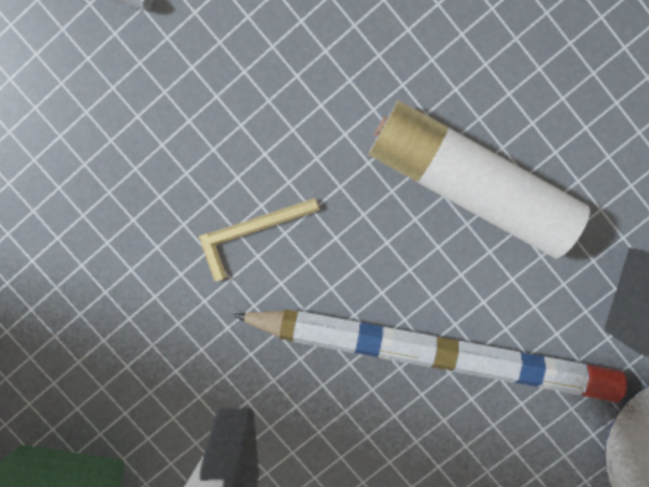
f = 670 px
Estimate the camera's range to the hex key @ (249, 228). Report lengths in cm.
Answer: 21.2 centimeters
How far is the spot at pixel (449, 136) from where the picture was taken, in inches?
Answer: 7.6 inches
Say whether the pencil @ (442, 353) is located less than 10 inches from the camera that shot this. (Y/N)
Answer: Y
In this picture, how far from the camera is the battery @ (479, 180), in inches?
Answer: 7.6 inches
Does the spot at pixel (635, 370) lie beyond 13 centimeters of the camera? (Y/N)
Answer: Y
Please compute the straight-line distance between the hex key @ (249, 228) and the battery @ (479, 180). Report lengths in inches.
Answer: 2.8 inches
